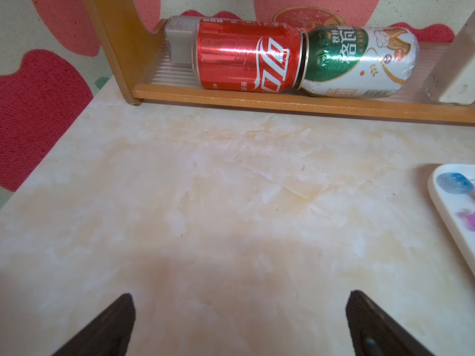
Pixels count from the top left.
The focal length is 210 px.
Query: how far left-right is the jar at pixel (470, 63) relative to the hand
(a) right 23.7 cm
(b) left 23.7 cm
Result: a
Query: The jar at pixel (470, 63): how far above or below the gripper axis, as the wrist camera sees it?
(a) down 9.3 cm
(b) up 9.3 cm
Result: b
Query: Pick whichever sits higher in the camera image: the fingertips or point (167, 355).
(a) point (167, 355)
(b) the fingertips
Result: b
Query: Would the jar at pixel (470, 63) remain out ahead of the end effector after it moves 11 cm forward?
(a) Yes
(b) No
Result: a
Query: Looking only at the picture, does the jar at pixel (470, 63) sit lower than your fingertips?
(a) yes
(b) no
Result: b
